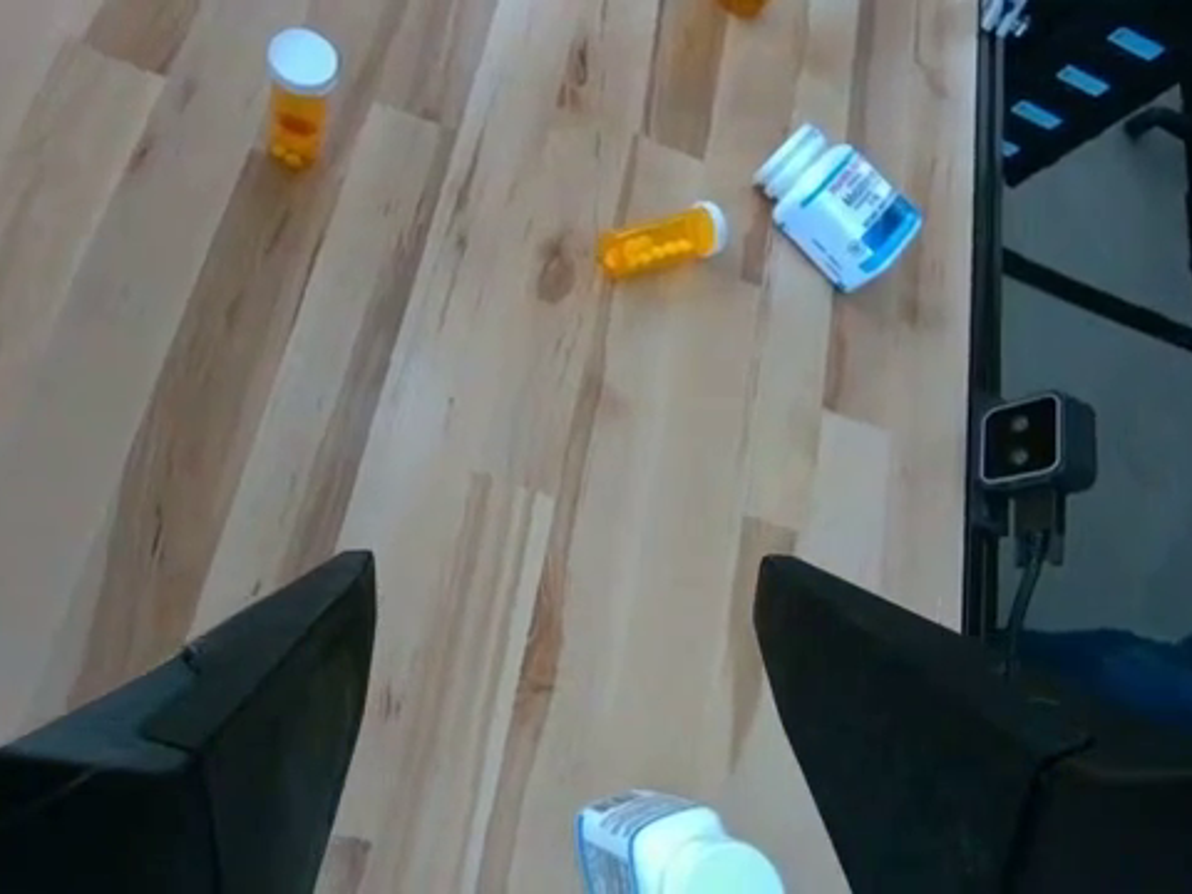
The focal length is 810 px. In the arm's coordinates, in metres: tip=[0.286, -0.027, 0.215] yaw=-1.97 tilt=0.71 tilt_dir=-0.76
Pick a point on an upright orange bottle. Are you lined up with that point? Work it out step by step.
Upright orange bottle: pixel (299, 88)
Going straight down, the gripper lands at: (369, 667)
Offset right in the image ≈ -0.047 m
Offset up in the image ≈ 0.217 m
Image right, in the arm's axes = (cos(yaw), sin(yaw)) = (cos(-1.97), sin(-1.97)) = (-0.389, -0.921)
Image up, in the arm's axes = (-sin(yaw), cos(yaw)) = (0.921, -0.389)
Move = offset right · image right + offset up · image up = -0.047 · (-0.389, -0.921) + 0.217 · (0.921, -0.389) = (0.218, -0.041) m
New position = tip + move = (0.286, -0.027) + (0.218, -0.041) = (0.504, -0.068) m
Length of the move = √(0.218² + (-0.041)²) = 0.222 m
Lined up (within 0.02 m)? 0.222 ≥ 0.02, so no
